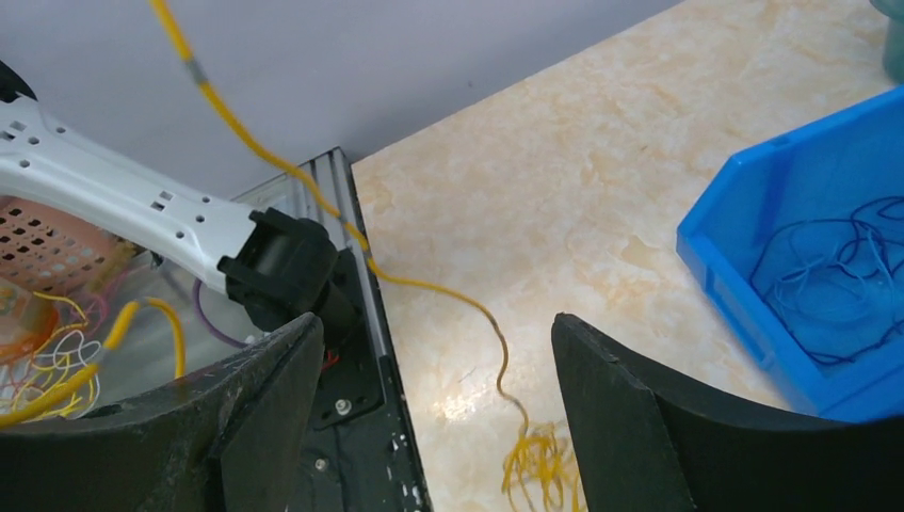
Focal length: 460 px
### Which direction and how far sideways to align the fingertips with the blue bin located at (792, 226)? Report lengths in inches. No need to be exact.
right: 11 in

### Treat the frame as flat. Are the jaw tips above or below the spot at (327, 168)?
below

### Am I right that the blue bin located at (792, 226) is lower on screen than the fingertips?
no

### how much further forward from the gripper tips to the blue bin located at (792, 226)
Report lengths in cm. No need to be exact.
17 cm

